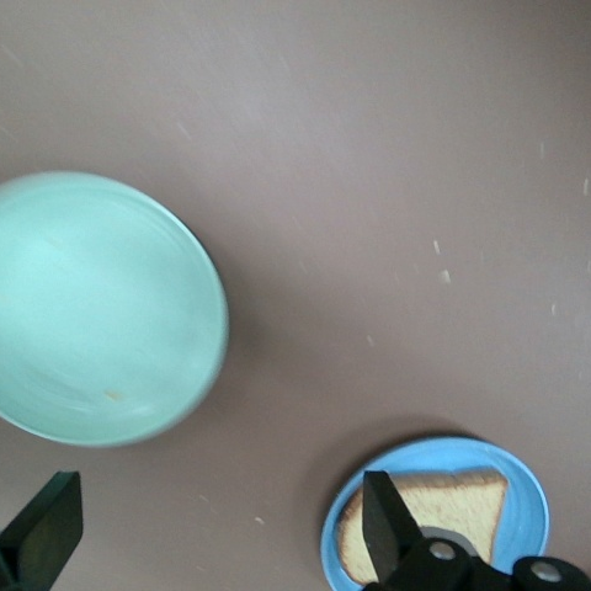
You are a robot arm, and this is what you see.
forward distance from the gripper tips along the gripper's axis to the blue plate at (527, 473) (cm) ... 23
the blue plate at (527, 473) horizontal side vs hand ... right
